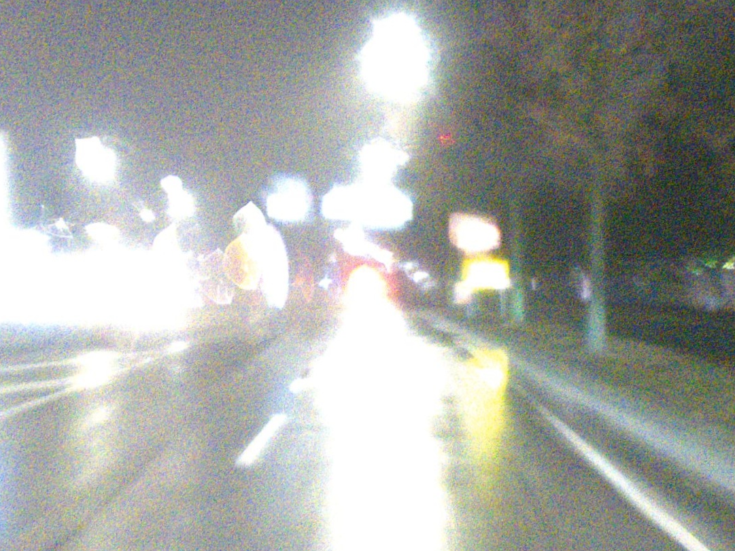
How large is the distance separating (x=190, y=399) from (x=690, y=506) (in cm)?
776

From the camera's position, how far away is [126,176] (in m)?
33.6

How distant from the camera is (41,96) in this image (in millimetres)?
22452

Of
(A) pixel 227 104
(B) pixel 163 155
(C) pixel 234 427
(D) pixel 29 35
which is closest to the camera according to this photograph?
(C) pixel 234 427

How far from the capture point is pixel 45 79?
22.4m

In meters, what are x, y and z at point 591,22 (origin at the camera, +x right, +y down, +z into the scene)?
(3.83, -4.15, 18.65)

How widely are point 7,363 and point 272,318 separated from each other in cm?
5487

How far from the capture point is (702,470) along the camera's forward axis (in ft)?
28.7

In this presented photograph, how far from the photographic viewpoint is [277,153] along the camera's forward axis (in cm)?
7345

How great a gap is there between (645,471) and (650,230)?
49.3 m

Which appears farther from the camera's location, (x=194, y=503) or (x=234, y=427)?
(x=234, y=427)

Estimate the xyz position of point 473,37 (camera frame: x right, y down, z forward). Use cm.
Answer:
(278, -593, 2860)

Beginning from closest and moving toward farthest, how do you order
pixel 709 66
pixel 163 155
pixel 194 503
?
pixel 194 503 < pixel 709 66 < pixel 163 155

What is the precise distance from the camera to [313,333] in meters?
73.9

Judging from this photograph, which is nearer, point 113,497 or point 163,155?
point 113,497

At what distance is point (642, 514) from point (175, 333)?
27.7m

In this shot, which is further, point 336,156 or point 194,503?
point 336,156

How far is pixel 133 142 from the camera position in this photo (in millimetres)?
33410

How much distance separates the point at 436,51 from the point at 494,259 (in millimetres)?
8071

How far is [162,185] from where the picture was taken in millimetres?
33636

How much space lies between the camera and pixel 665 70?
69.2ft

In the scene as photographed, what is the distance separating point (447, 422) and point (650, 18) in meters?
17.2

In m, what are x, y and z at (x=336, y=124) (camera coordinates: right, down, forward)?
(-2.05, -9.62, 73.40)
